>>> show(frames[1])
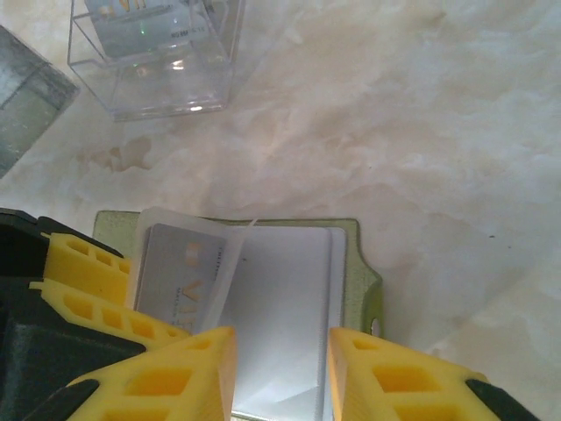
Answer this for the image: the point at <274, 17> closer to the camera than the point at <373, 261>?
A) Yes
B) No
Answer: B)
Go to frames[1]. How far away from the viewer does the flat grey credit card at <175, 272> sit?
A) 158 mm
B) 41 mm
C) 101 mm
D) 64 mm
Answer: A)
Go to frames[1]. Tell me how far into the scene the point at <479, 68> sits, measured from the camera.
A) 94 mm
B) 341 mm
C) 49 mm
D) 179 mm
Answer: D)
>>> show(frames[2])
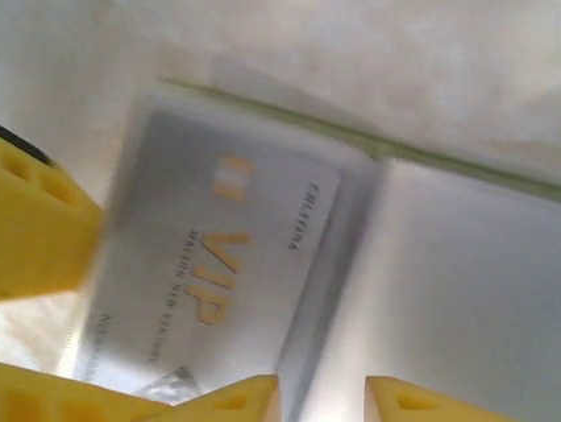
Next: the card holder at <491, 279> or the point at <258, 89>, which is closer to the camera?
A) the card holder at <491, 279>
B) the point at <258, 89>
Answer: A)
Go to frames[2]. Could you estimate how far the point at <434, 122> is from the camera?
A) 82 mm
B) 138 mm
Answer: B)
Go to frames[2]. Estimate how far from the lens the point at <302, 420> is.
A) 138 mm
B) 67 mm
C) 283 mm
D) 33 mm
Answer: A)
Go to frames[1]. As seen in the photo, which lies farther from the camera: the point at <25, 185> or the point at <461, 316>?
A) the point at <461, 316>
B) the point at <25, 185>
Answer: B)
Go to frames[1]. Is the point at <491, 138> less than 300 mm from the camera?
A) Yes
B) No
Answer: A)
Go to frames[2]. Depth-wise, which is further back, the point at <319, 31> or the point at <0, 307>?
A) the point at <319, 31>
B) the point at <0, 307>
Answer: B)
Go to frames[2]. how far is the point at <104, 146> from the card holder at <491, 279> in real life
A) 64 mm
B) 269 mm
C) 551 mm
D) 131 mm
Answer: D)
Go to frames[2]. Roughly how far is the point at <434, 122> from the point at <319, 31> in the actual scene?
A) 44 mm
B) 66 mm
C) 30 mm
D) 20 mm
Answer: A)
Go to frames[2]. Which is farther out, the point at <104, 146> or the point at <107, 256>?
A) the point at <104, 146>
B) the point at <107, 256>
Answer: A)
